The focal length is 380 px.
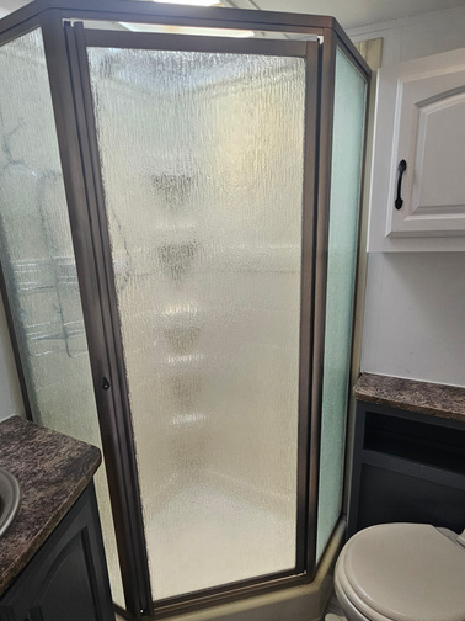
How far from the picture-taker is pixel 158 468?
50.2 inches

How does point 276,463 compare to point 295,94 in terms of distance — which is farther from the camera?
point 276,463

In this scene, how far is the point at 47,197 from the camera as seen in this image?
1.14m

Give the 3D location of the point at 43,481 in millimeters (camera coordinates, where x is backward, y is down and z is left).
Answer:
(-945, 447, 492)

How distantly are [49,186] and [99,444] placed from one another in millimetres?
806

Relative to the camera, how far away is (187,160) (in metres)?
1.17

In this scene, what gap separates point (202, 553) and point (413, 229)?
1405 mm

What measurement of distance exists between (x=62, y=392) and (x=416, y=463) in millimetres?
1404

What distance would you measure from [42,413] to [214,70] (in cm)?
127

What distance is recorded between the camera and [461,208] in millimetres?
1297

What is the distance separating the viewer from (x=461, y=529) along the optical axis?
4.90 ft

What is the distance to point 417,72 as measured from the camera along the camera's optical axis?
1321 millimetres

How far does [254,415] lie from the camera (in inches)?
54.5

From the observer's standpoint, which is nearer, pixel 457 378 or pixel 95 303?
pixel 95 303

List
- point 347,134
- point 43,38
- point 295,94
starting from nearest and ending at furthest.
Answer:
1. point 43,38
2. point 295,94
3. point 347,134

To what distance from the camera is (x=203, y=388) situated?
1.32 m

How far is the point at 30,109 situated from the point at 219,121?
20.6 inches

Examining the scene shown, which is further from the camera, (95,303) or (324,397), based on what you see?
(324,397)

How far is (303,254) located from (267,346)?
0.33 metres

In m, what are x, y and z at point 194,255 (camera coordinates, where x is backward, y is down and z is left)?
(-1.22, -0.16, 0.12)

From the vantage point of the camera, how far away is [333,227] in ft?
4.50

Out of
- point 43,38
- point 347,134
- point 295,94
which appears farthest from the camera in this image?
point 347,134

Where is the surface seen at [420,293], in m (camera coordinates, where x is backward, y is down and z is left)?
(-1.61, -0.05, -0.76)
